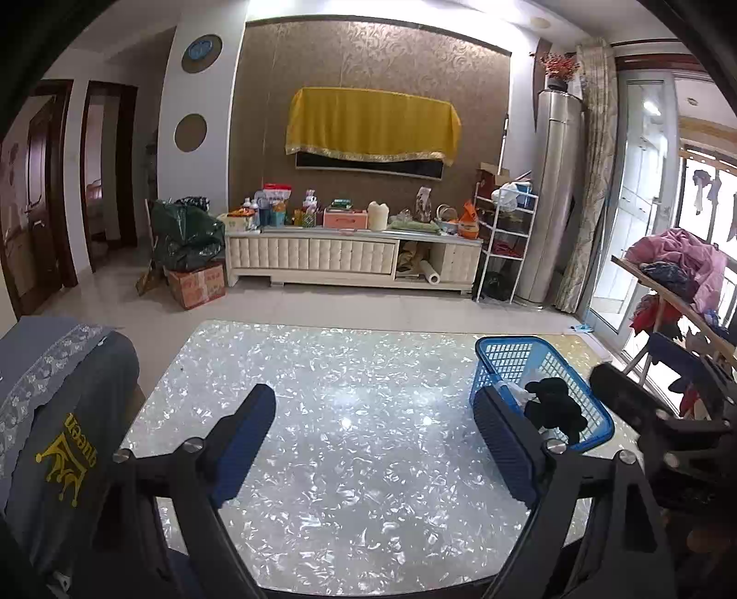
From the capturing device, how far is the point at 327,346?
24.42 inches

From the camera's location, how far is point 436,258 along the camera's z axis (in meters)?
1.900

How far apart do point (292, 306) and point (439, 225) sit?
1.067 m

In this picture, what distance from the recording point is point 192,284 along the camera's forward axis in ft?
4.558

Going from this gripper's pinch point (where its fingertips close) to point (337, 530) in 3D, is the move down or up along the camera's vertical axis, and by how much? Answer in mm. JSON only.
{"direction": "down", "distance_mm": 246}

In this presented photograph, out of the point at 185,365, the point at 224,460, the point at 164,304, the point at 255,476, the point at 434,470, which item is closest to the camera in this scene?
the point at 224,460

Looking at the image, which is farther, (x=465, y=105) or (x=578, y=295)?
(x=578, y=295)

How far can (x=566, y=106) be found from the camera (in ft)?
3.946

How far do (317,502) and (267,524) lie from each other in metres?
0.077

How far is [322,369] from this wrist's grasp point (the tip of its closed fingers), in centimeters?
43.8

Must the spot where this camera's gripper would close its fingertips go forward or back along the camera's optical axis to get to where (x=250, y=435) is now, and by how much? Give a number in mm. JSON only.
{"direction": "back", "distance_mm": 46}

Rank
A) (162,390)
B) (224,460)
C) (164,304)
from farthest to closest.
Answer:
1. (164,304)
2. (162,390)
3. (224,460)

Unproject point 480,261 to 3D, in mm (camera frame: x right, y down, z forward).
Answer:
(757, -325, 1850)

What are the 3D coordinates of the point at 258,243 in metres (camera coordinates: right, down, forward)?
(-0.698, -0.401, 1.611)

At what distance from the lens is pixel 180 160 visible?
1.532 m

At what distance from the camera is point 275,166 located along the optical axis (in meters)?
1.689

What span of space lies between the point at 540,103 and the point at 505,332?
170.6cm

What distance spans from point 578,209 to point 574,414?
6.816 ft

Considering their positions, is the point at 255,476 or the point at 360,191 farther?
the point at 360,191

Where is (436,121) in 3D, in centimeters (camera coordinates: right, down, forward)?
(43.8, -126.2, 156.6)

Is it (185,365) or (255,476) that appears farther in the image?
(185,365)

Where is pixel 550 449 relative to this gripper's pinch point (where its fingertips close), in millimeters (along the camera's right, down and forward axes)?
(54, 8, -65)

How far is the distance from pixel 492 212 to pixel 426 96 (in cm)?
94.0

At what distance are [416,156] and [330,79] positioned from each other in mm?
823

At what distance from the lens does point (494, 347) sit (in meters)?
0.467

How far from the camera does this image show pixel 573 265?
1698mm

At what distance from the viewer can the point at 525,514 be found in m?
0.285
